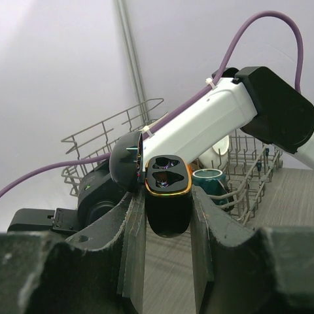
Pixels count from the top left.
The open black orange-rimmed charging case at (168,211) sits 12.3 cm from the camera.
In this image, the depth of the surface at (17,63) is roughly 69.5 cm.
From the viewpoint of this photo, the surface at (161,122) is 30.8 cm away.
